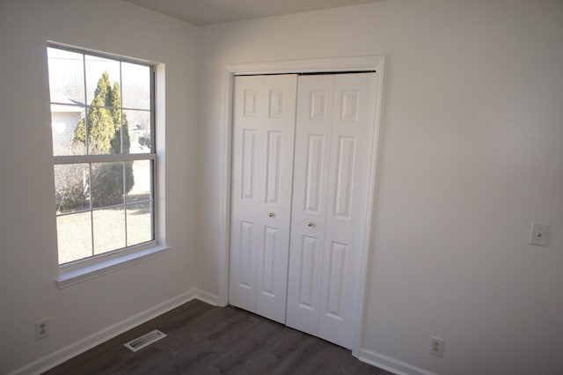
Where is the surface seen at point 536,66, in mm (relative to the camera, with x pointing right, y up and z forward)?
(1397, 663, 1941)

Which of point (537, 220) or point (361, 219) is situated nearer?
point (537, 220)

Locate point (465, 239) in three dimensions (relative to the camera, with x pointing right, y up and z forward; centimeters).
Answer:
(115, -33, 221)

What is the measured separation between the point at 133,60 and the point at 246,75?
895mm

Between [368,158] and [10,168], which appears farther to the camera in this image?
[368,158]

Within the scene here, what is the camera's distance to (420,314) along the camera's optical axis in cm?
239

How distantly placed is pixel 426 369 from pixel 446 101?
5.84ft

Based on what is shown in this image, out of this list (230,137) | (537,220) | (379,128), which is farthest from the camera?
(230,137)

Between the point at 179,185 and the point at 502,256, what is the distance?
8.27ft

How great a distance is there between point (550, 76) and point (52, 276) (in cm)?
320

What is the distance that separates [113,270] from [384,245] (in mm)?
2028

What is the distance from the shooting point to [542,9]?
1898 millimetres

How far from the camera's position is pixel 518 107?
6.56ft

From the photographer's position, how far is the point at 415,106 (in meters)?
2.28

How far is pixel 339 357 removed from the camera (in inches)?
104

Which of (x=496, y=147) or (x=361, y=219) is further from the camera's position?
(x=361, y=219)

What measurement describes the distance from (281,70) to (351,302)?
1.86 metres

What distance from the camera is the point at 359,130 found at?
2.54 m

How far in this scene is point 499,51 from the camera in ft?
6.63

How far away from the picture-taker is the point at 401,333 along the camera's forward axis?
2.47 m

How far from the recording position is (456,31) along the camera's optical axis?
83.4 inches

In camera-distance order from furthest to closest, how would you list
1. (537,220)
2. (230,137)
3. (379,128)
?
1. (230,137)
2. (379,128)
3. (537,220)

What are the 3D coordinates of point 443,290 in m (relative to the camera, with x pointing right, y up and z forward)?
(1.05, -0.67, 2.30)
